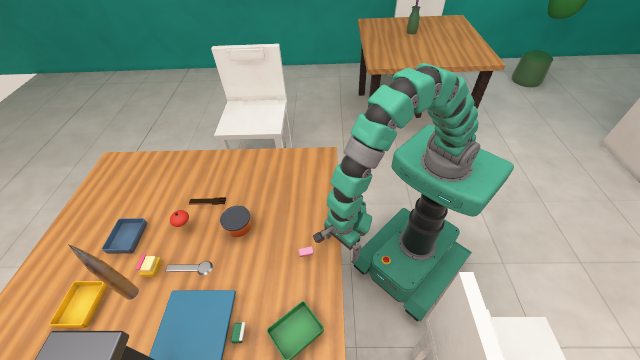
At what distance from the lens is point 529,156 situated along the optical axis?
2.35 metres

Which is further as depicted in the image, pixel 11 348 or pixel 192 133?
pixel 192 133

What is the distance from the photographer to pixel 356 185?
722 millimetres

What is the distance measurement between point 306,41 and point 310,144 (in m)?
1.47

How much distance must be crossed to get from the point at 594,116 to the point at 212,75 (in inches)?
151.41

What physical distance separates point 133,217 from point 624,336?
7.704 feet

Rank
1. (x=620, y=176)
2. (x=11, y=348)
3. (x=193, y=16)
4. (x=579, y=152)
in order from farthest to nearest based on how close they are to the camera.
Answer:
(x=193, y=16), (x=579, y=152), (x=620, y=176), (x=11, y=348)

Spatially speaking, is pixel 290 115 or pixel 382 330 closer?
pixel 382 330

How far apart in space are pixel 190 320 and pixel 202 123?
230.2 cm

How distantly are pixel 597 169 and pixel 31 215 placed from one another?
13.763ft

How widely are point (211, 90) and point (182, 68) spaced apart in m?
0.71

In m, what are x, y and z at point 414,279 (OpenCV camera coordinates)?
(0.470, 0.494, 1.471)

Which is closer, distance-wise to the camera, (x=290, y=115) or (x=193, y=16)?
(x=290, y=115)

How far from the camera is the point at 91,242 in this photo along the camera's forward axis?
1.07 m

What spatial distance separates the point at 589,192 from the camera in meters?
2.09

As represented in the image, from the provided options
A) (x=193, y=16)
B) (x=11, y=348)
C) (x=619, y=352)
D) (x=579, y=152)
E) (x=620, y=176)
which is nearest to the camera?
(x=11, y=348)

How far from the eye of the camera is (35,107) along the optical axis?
3.12 metres

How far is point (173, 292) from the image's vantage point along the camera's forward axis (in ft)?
2.99

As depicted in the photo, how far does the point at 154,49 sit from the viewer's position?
11.169ft

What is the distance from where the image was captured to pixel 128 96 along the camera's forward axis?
10.497 ft

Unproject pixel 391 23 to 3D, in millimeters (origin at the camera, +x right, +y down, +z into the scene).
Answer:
(599, -1312, 2481)

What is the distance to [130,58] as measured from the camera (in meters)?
3.49

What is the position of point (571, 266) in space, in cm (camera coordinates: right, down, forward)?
(147.0, 50.5, 172.9)
